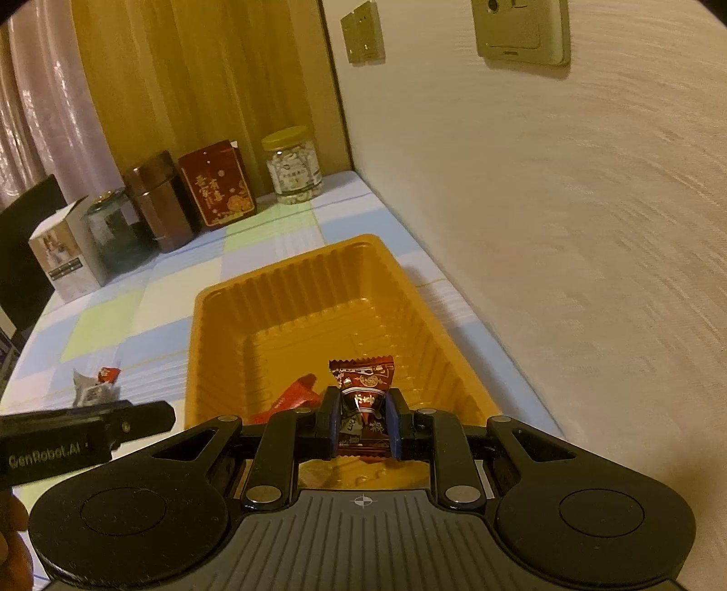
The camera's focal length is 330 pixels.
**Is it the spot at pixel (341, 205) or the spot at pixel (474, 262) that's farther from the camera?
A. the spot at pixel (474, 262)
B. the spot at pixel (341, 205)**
B. the spot at pixel (341, 205)

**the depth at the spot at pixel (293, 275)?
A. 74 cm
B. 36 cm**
B. 36 cm

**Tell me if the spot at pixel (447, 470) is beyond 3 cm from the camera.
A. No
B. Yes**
B. Yes

